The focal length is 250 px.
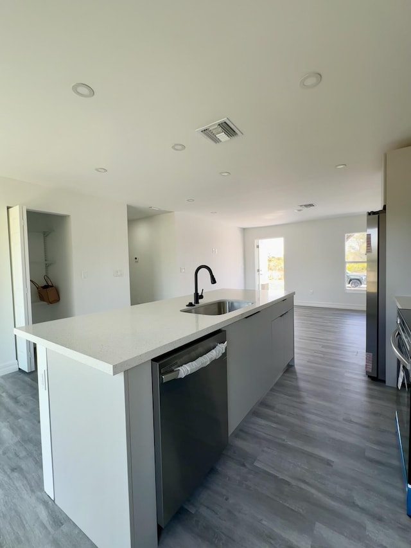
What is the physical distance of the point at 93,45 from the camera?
1.31m

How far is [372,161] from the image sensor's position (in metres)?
2.95

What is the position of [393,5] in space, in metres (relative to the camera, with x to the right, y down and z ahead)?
(0.87, -1.24, 1.13)

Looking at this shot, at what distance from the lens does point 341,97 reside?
5.77 ft

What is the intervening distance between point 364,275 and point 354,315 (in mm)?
1351

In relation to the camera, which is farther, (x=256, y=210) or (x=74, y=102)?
(x=256, y=210)

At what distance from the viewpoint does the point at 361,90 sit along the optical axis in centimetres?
170

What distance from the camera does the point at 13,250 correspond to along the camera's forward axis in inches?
123

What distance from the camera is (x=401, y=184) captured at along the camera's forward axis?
2.48 meters

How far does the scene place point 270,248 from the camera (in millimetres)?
8734

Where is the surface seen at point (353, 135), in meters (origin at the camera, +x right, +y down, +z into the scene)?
(1.40, -1.31, 2.32)

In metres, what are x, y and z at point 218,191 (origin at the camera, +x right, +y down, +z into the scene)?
(0.21, -1.38, 4.11)

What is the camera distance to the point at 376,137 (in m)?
2.35

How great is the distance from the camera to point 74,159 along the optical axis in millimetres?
2680

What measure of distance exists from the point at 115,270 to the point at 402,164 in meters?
4.22

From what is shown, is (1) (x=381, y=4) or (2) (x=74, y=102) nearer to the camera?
(1) (x=381, y=4)

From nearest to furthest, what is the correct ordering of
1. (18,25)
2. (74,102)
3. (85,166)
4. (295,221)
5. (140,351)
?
(140,351) < (18,25) < (74,102) < (85,166) < (295,221)

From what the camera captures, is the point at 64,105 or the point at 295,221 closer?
the point at 64,105

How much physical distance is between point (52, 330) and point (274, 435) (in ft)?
5.58

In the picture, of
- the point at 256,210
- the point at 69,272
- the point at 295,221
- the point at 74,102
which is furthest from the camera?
the point at 295,221

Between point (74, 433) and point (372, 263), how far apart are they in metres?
2.99

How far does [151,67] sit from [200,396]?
1.93m

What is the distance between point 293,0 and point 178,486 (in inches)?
90.7
